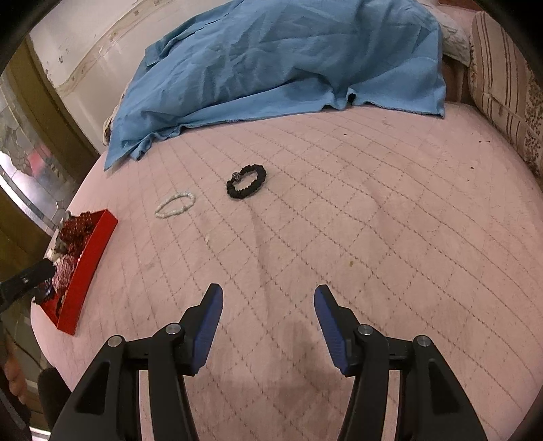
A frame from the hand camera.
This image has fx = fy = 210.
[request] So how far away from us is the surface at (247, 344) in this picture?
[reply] approximately 159 millimeters
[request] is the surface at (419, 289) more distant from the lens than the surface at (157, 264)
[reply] nope
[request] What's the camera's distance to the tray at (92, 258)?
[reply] approximately 261 millimeters
